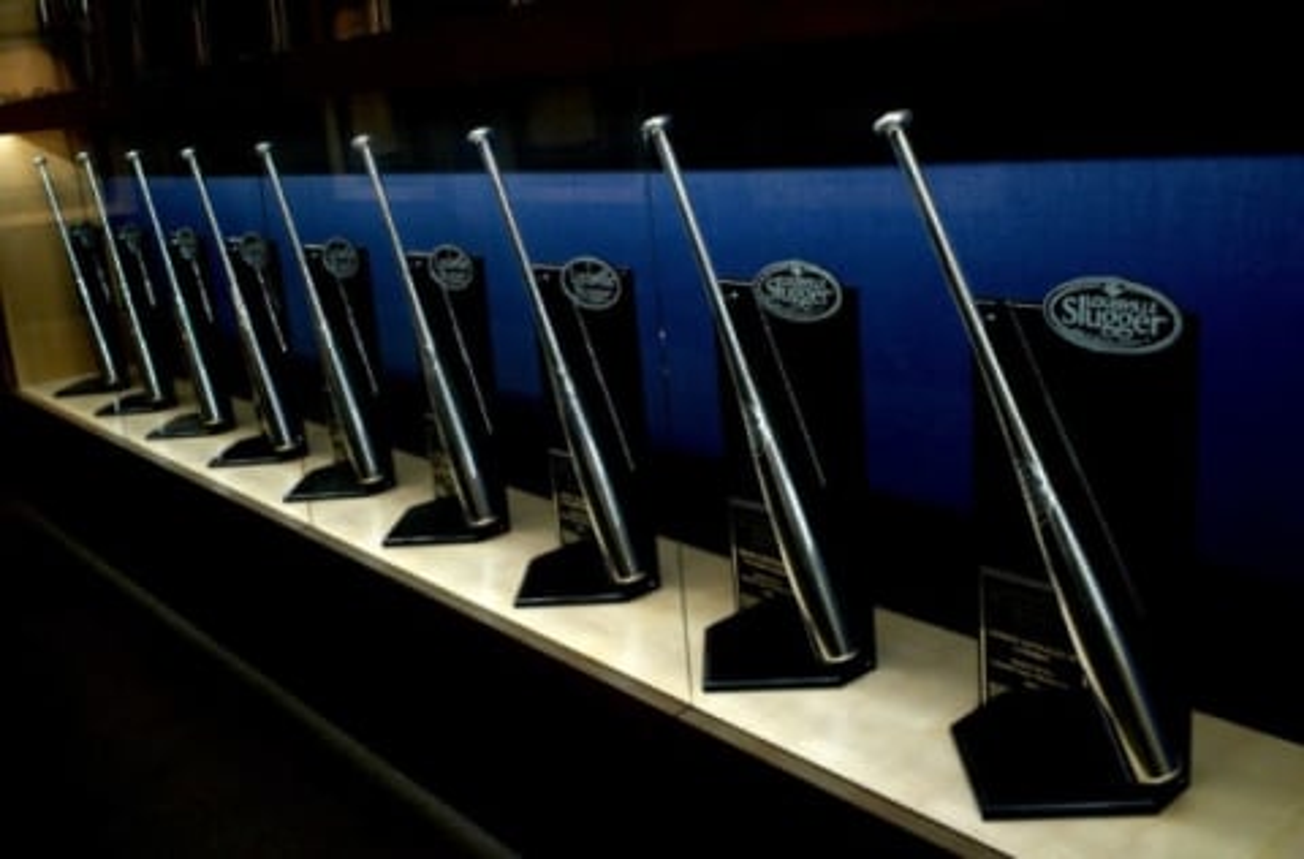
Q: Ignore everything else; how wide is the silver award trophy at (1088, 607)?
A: Approximately 0.26 metres.
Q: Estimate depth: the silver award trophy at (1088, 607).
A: Approximately 2.32 metres.
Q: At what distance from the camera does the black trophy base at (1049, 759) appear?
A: Approximately 2.41 metres.
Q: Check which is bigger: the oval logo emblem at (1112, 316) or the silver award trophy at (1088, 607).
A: The silver award trophy.
